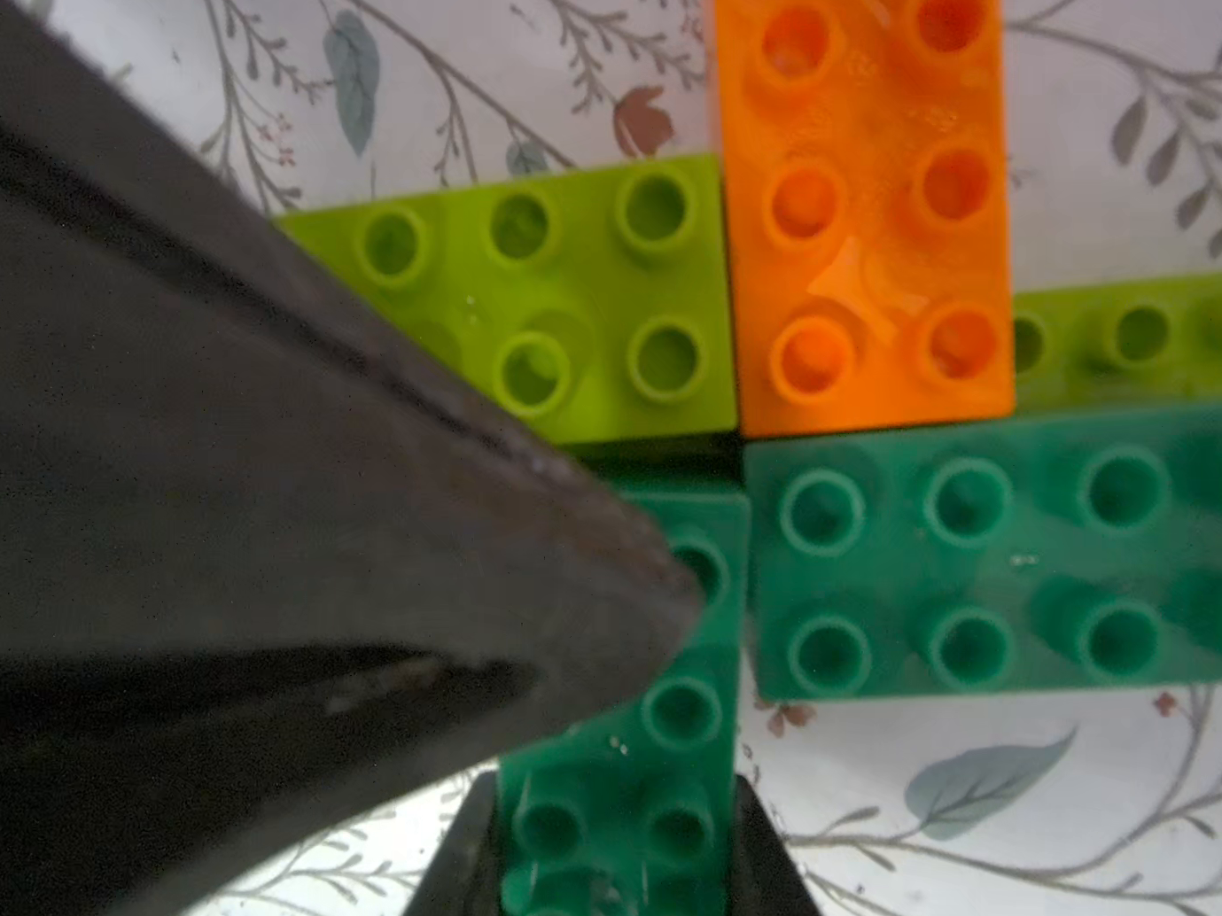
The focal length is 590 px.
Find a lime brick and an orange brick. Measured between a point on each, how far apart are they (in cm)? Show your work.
Lime brick: at (622, 342), depth ≈ 8.9 cm
Orange brick: at (852, 39), depth ≈ 7.9 cm
Gap across the image ≈ 4.7 cm
Depth gap = 8.9 - 7.9 = 1.0 cm
Total distance = sqrt(gap across the image^2 + depth gap^2) = sqrt(4.7^2 + 1.0^2) = 4.8 cm
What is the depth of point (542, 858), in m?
0.081
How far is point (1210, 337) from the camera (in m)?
0.092
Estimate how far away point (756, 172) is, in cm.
8.2
